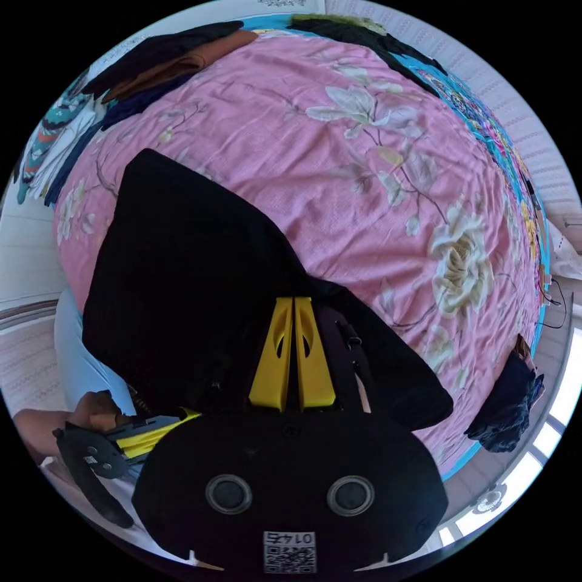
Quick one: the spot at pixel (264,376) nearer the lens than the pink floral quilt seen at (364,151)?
yes
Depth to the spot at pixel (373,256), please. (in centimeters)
approx. 20.2 centimeters
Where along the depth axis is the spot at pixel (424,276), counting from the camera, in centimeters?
approx. 20.4 centimeters
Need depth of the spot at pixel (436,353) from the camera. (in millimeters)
approx. 210 millimeters
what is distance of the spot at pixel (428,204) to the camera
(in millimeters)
approx. 193 millimeters
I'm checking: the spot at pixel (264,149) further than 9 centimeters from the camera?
yes
